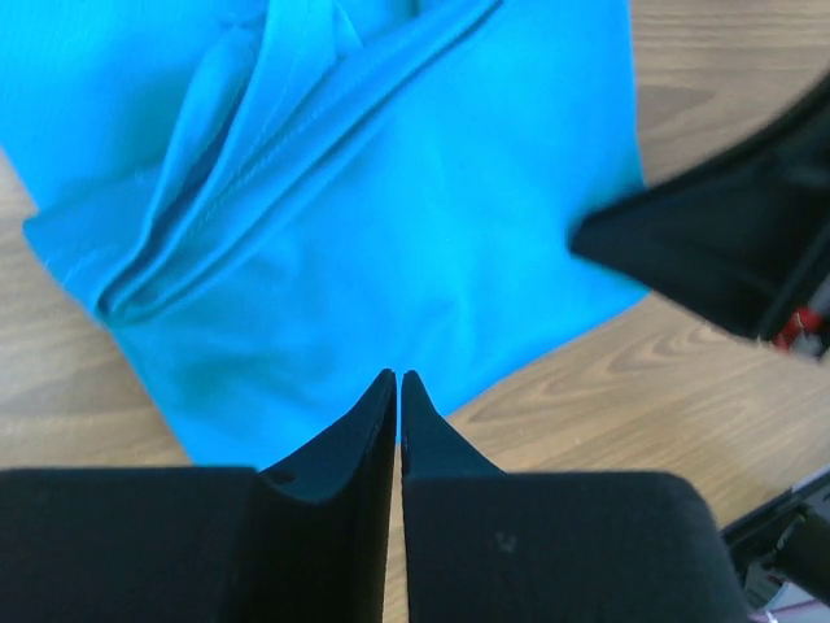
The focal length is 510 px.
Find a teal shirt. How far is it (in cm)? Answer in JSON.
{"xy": [391, 221], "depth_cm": 19.2}
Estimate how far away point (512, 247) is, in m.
0.222
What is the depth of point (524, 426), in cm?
26.6
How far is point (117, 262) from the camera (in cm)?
14.6
